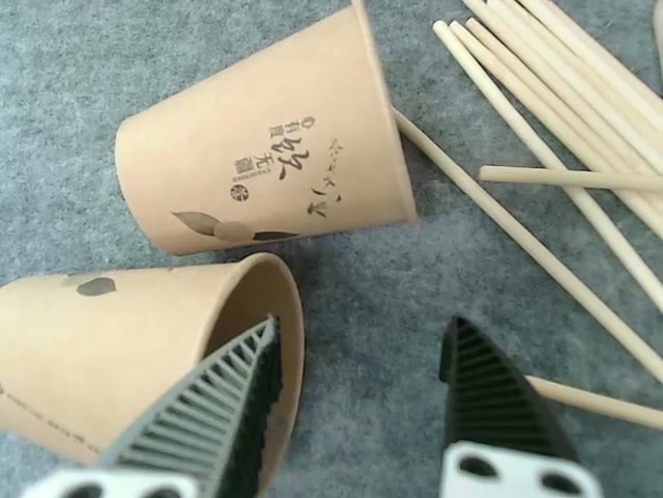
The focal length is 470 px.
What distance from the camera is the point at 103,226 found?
0.621ft

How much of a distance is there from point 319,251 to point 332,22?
7.9cm

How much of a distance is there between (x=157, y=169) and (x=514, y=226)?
0.393ft

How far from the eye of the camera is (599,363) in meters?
0.154

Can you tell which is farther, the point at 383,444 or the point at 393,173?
the point at 383,444

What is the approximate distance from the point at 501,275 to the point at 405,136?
0.065 meters

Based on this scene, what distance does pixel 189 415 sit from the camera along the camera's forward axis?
8.8cm

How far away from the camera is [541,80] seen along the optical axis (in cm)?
18.4

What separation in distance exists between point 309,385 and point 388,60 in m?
0.133

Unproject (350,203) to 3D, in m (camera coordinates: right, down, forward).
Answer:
(0.006, -0.013, 0.127)

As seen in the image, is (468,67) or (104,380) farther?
(468,67)

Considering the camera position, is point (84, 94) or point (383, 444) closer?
point (383, 444)

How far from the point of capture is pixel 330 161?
0.396 ft

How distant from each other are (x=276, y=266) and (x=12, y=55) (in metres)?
0.179

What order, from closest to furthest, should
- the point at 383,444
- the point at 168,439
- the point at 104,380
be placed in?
the point at 168,439, the point at 104,380, the point at 383,444

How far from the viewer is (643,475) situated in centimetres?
14.4

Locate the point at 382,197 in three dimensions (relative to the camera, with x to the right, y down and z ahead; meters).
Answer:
(0.014, -0.014, 0.124)

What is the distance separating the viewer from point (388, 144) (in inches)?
4.56

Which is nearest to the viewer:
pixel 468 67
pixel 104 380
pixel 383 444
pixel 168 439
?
pixel 168 439

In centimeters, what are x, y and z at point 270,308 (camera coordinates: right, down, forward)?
(-2.0, 1.9, 15.7)

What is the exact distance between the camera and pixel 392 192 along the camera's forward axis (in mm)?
122

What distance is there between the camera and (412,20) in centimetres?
19.8

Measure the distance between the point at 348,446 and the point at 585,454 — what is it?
0.245ft
